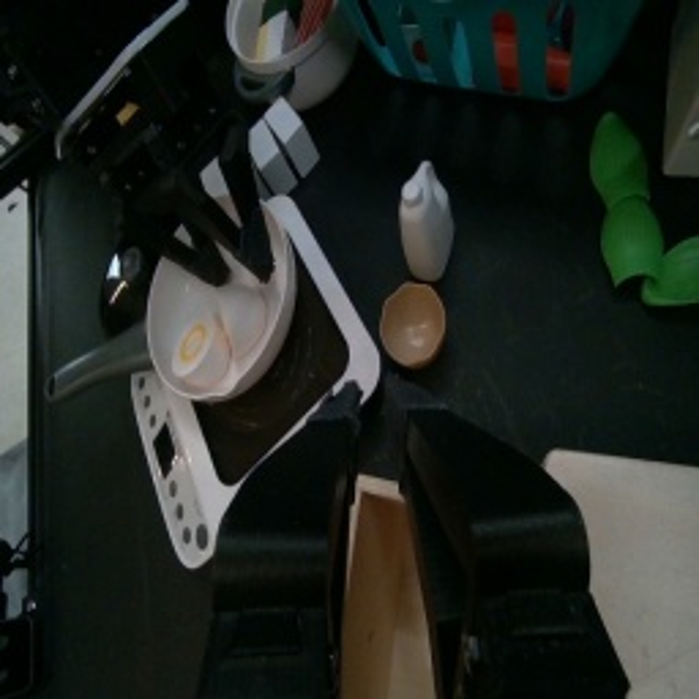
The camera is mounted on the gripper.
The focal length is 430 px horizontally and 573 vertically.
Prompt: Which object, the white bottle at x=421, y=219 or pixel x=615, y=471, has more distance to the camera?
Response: That's the white bottle at x=421, y=219.

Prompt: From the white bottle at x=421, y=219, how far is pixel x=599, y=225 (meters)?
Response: I get 0.123 meters.

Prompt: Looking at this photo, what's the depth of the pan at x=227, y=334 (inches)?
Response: It's roughly 11.2 inches from the lens.

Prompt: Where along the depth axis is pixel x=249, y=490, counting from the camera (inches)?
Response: Approximately 3.2 inches.

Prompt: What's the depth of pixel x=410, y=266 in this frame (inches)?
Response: 12.0 inches from the camera.

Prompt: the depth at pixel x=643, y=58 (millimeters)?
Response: It's 308 millimeters away.

